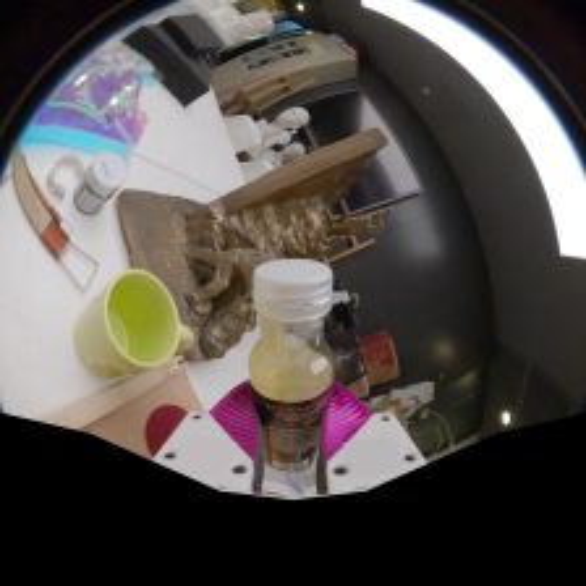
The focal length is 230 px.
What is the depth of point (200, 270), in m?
0.33
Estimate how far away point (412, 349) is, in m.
2.23
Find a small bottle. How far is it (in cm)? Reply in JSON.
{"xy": [291, 364], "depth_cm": 10.0}
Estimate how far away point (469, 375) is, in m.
2.16
